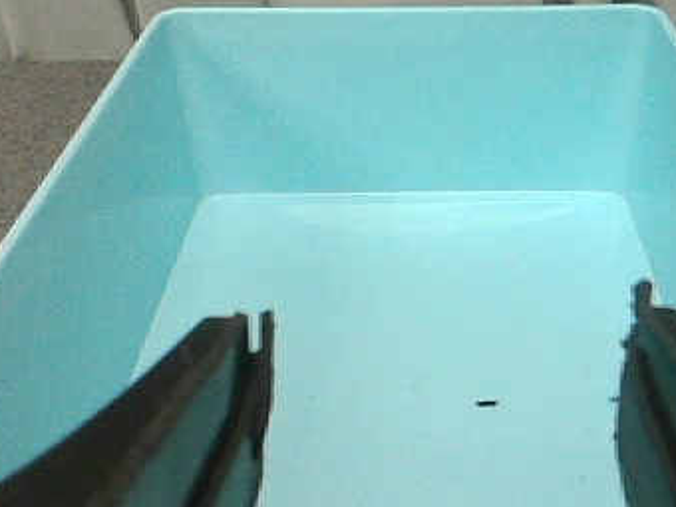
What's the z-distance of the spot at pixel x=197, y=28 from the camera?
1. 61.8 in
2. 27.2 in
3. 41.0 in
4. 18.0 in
4

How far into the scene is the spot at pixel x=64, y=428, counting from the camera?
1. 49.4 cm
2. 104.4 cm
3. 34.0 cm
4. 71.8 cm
3

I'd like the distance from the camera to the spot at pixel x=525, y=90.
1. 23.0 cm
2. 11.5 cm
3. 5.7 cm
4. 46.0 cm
4

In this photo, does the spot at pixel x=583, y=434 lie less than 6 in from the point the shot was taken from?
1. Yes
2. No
2

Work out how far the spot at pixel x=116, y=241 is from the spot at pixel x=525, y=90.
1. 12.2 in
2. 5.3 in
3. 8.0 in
3

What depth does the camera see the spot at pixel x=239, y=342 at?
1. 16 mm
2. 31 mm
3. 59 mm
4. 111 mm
4

